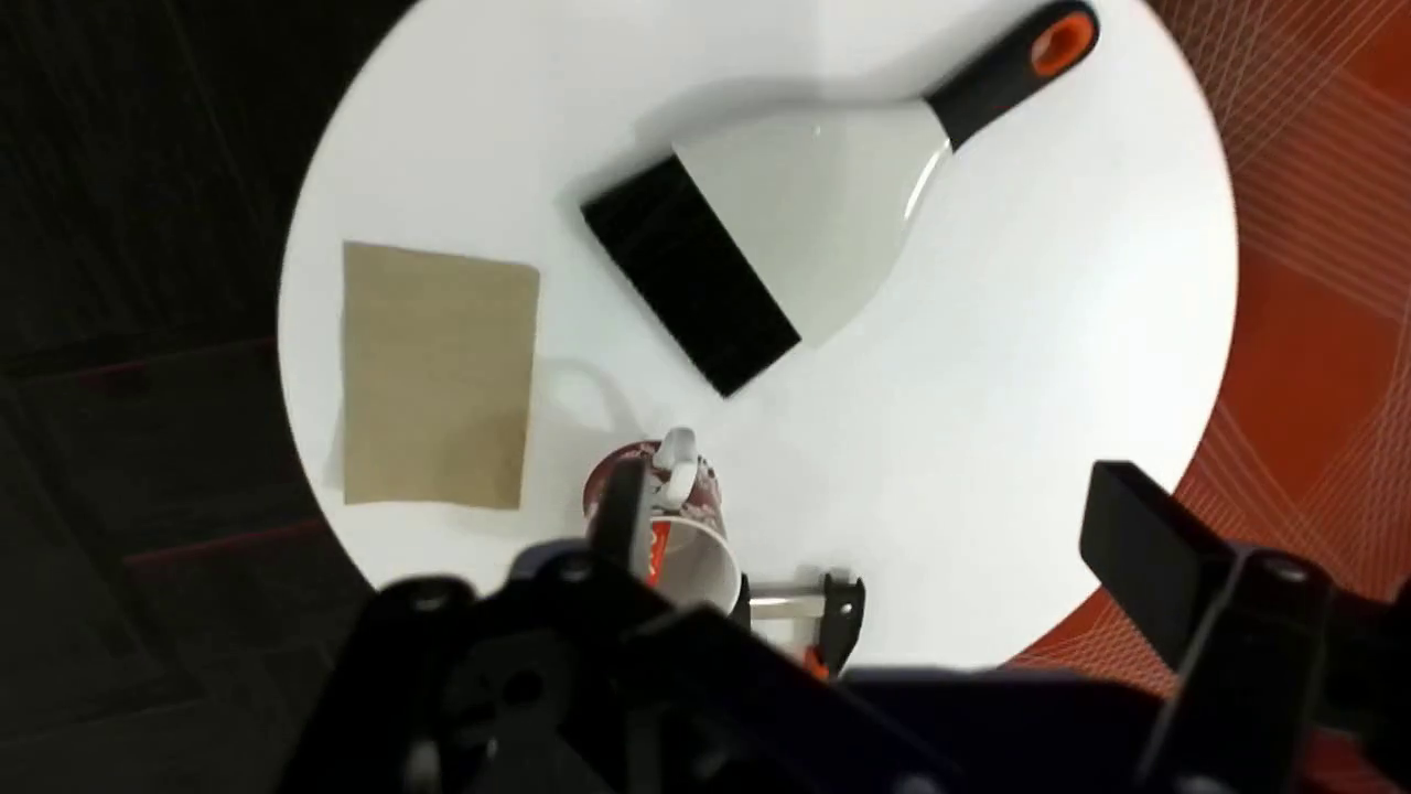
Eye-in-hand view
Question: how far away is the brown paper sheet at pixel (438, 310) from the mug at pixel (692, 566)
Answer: 22.2 centimetres

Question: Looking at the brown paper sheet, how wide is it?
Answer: 10.7 centimetres

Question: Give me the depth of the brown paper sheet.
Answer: 46.6 centimetres

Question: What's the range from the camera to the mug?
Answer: 52.1 centimetres

